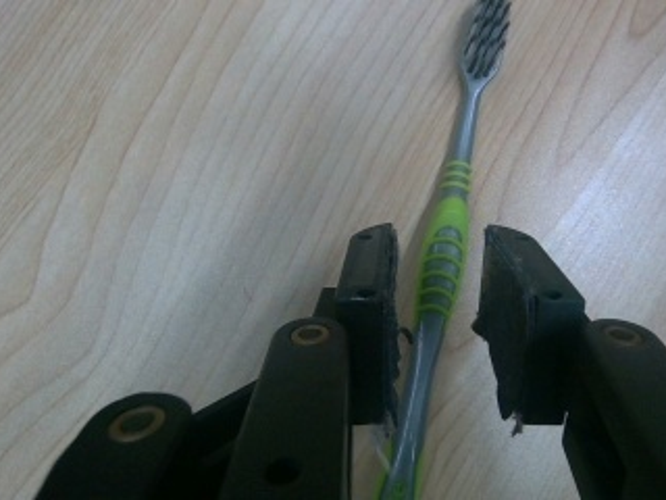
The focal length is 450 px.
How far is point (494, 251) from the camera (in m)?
0.098
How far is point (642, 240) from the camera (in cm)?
14.0
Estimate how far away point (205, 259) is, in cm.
13.7
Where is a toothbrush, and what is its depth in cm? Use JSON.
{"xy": [444, 246], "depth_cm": 13.1}
